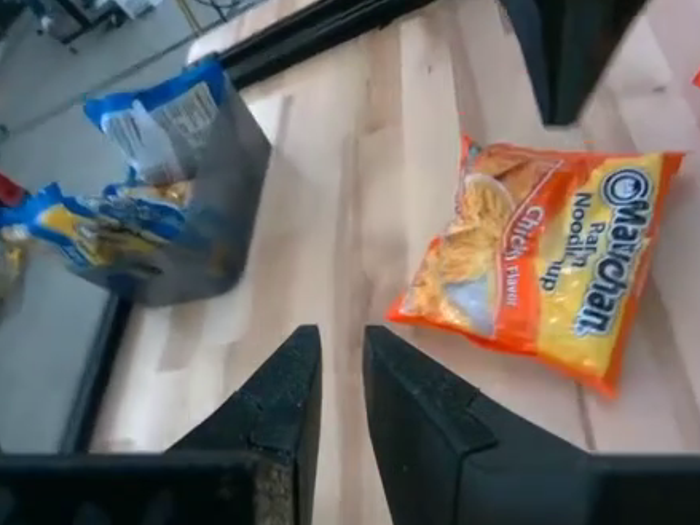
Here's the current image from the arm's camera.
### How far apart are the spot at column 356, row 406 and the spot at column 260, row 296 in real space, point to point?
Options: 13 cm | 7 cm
13 cm

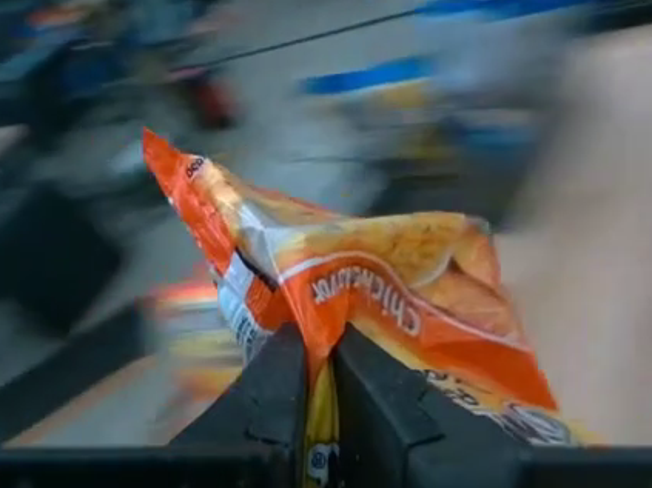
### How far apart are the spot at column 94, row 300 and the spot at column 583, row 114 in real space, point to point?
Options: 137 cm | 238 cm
238 cm

